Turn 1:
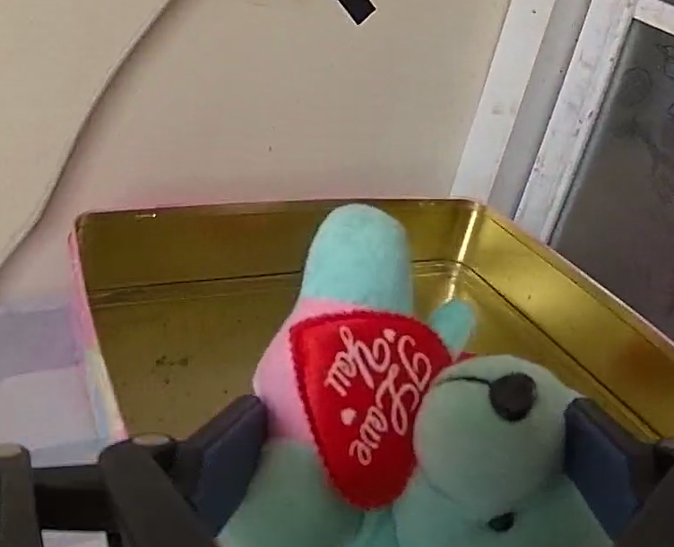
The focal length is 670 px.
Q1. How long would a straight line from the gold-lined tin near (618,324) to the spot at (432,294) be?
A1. 15.2 cm

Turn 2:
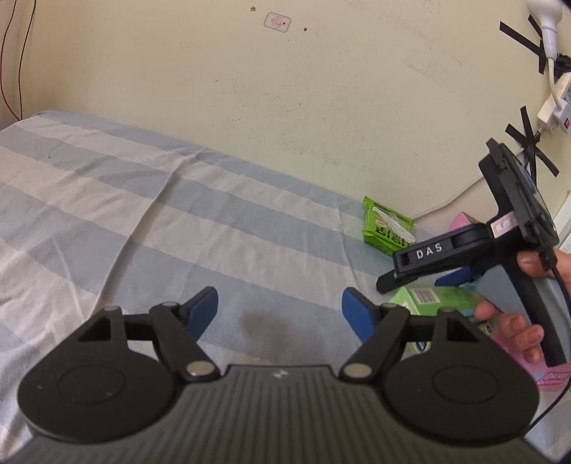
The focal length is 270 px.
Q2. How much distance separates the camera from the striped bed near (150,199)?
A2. 24.3 cm

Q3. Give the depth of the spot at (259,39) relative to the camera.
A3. 29.5 cm

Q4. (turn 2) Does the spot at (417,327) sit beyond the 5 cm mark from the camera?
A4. Yep

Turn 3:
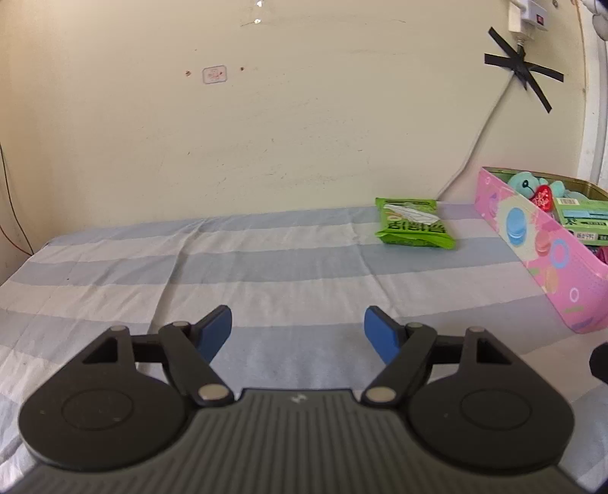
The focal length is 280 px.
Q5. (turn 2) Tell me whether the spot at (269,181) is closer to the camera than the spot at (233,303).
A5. Nope

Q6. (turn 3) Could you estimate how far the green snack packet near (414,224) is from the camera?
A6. 30.0 cm

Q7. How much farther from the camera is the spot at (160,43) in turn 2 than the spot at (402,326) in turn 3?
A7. 19.2 cm

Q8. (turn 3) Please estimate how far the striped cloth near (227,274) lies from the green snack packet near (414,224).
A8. 21.1 cm

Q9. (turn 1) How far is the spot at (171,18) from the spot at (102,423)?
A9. 23.2 cm

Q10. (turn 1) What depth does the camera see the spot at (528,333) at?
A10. 46.3 cm

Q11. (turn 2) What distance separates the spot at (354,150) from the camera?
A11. 38.0 cm

